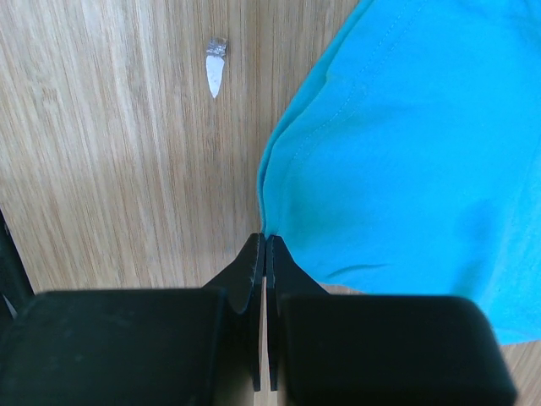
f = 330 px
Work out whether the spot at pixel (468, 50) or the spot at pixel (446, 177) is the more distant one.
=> spot at pixel (446, 177)
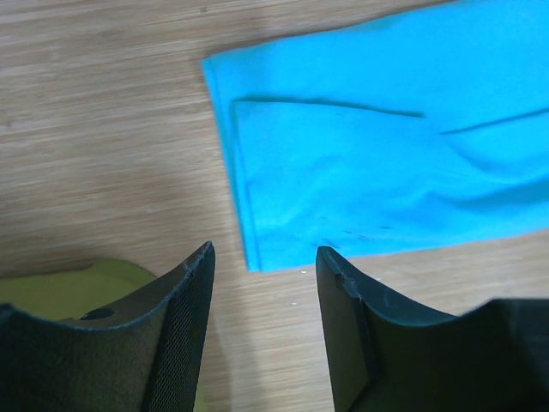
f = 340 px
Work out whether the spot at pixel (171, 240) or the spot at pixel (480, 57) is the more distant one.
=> spot at pixel (171, 240)
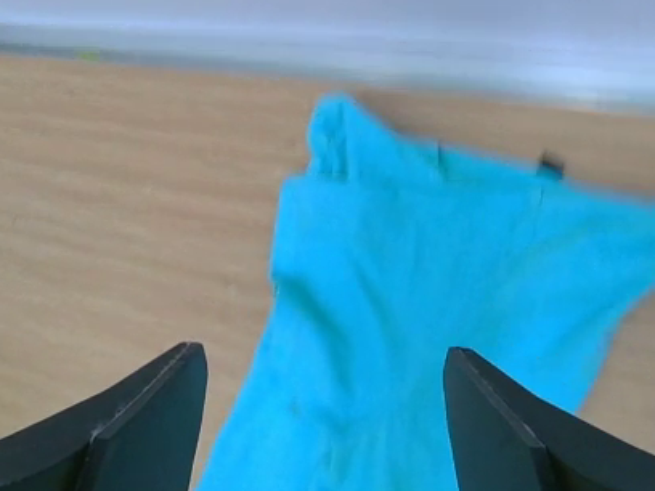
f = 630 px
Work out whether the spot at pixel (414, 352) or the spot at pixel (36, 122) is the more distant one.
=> spot at pixel (36, 122)
